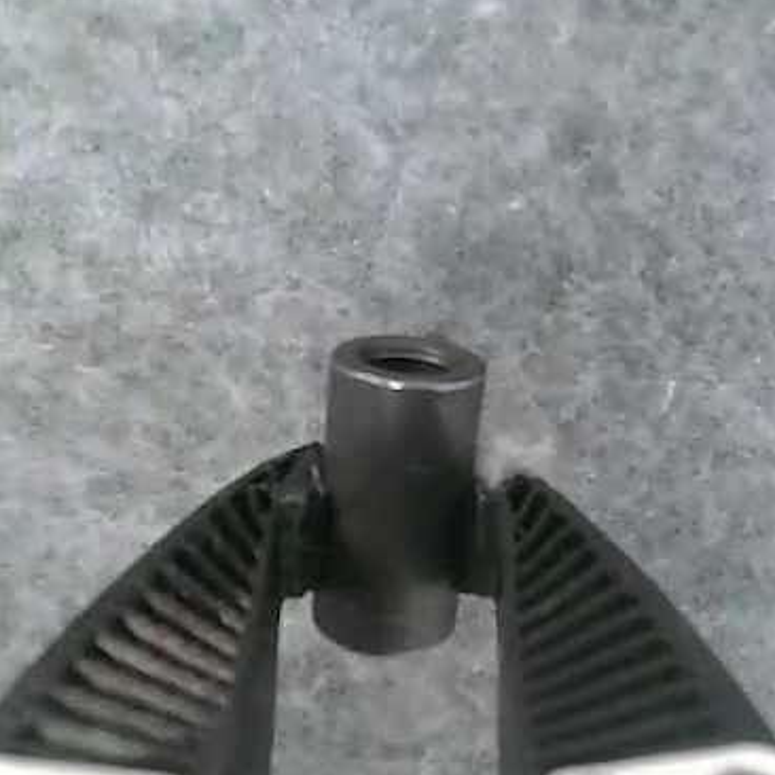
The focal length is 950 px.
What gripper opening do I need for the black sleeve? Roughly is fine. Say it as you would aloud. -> two centimetres
